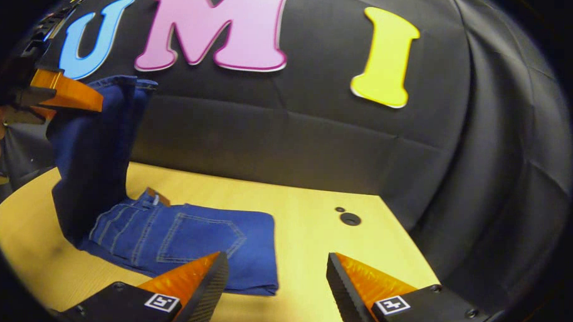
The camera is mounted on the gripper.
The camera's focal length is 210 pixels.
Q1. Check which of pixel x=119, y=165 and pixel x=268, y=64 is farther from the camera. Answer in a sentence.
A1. Pixel x=268, y=64 is the more distant one.

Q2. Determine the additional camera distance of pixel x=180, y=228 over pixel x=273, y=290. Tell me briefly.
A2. About 7.1 cm further away.

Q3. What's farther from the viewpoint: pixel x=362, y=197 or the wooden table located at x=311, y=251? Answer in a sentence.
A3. The more distant is pixel x=362, y=197.

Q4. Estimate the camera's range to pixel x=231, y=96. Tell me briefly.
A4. 40.7 cm from the camera.

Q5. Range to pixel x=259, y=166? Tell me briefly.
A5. 51.5 cm or so.

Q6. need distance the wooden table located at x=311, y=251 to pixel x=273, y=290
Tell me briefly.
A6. Roughly 12.3 cm in a straight line.

